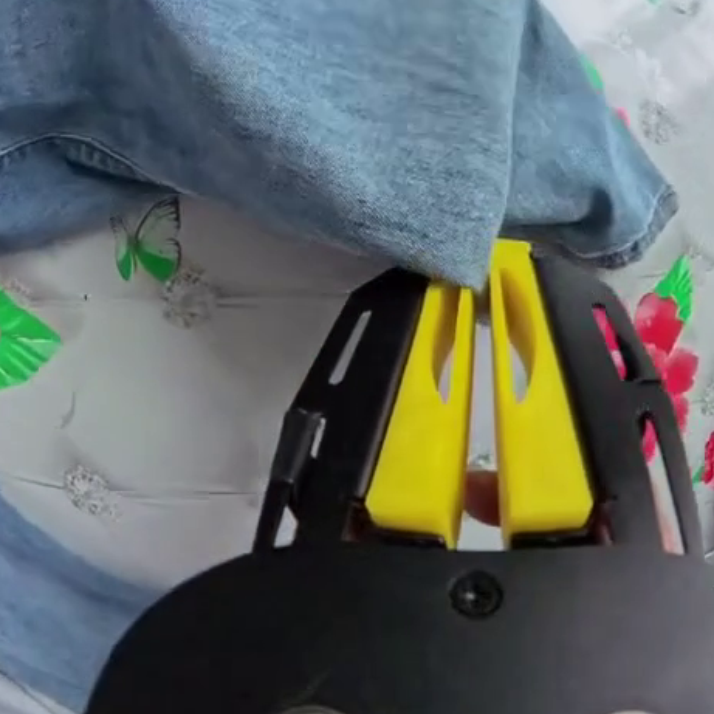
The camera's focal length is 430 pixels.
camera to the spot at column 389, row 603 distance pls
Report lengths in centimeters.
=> ~5.2 centimeters.
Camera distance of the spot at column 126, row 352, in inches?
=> ~8.8 inches.
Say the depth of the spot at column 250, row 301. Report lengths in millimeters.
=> ~223 millimeters.
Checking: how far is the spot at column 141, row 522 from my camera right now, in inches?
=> ~9.6 inches.
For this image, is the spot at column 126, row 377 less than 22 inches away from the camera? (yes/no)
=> Yes.
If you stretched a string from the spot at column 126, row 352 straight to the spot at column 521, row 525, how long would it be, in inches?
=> ~8.7 inches.
